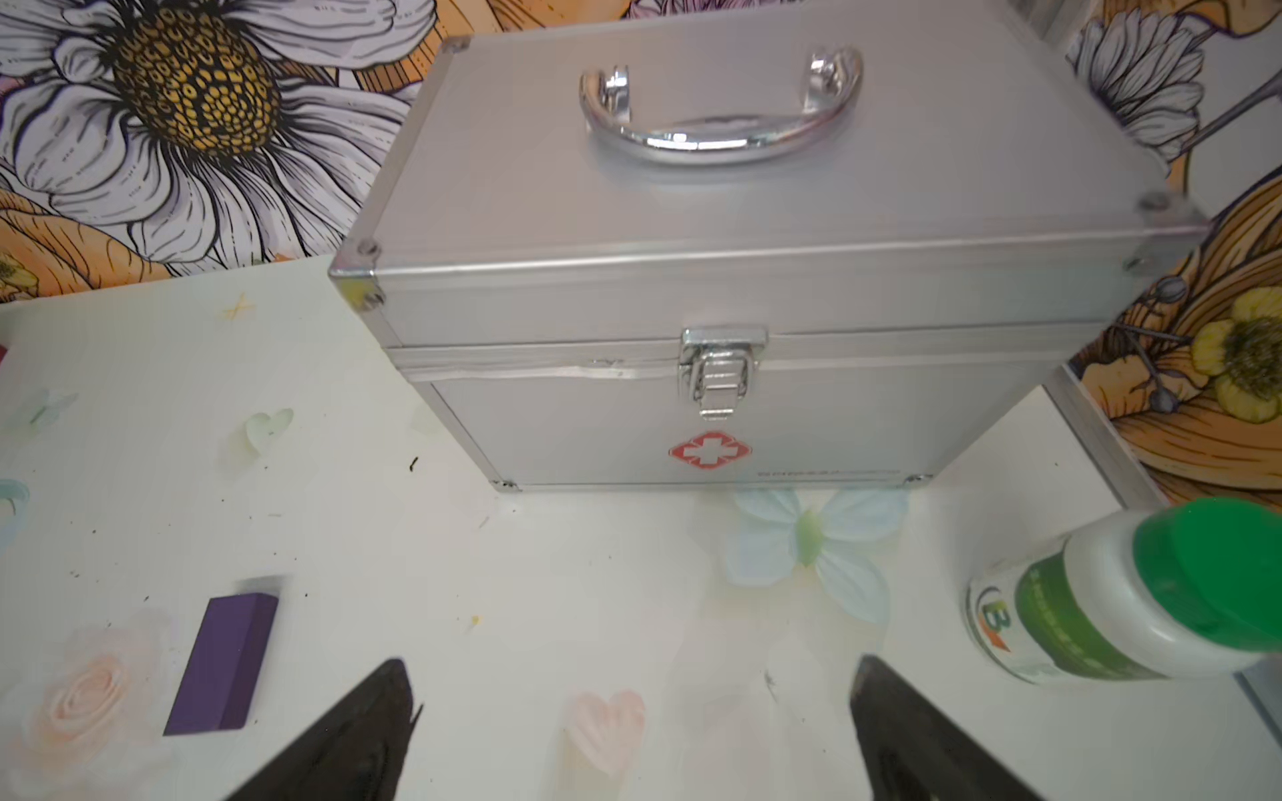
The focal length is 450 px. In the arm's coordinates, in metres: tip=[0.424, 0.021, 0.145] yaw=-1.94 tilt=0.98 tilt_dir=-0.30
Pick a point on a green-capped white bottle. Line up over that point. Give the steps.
Green-capped white bottle: pixel (1136, 610)
Where the gripper would land: (662, 680)
Gap right in the picture ≈ 0.154 m
Gap up in the picture ≈ 0.017 m
Picture right, in the arm's axes = (cos(yaw), sin(yaw)) = (cos(-1.94), sin(-1.94)) = (-0.361, -0.933)
Picture up, in the arm's axes = (-sin(yaw), cos(yaw)) = (0.933, -0.361)
Move = gap right × picture right + gap up × picture up = 0.154 × (-0.361, -0.933) + 0.017 × (0.933, -0.361) = (-0.040, -0.150) m
Target = tip + move = (0.424, 0.021) + (-0.040, -0.150) = (0.384, -0.129) m
Distance to move = √((-0.040)² + (-0.150)²) = 0.155 m
Already lined up (within 0.02 m)? 0.155 ≥ 0.02, so no
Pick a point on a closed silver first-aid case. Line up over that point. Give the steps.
Closed silver first-aid case: pixel (748, 263)
Where the gripper would land: (662, 680)
Gap right in the picture ≈ 0.036 m
Gap up in the picture ≈ 0.105 m
Picture right, in the arm's axes = (cos(yaw), sin(yaw)) = (cos(-1.94), sin(-1.94)) = (-0.361, -0.933)
Picture up, in the arm's axes = (-sin(yaw), cos(yaw)) = (0.933, -0.361)
Move = gap right × picture right + gap up × picture up = 0.036 × (-0.361, -0.933) + 0.105 × (0.933, -0.361) = (0.085, -0.071) m
Target = tip + move = (0.424, 0.021) + (0.085, -0.071) = (0.509, -0.050) m
Distance to move = √(0.085² + (-0.071)²) = 0.111 m
Already lined up (within 0.02 m)? 0.111 ≥ 0.02, so no
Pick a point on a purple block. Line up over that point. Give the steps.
Purple block: pixel (226, 663)
Where the gripper would land: (662, 680)
Gap right in the picture ≈ -0.226 m
Gap up in the picture ≈ 0.006 m
Picture right, in the arm's axes = (cos(yaw), sin(yaw)) = (cos(-1.94), sin(-1.94)) = (-0.361, -0.933)
Picture up, in the arm's axes = (-sin(yaw), cos(yaw)) = (0.933, -0.361)
Move = gap right × picture right + gap up × picture up = -0.226 × (-0.361, -0.933) + 0.006 × (0.933, -0.361) = (0.087, 0.209) m
Target = tip + move = (0.424, 0.021) + (0.087, 0.209) = (0.511, 0.230) m
Distance to move = √(0.087² + 0.209²) = 0.226 m
Already lined up (within 0.02 m)? 0.226 ≥ 0.02, so no
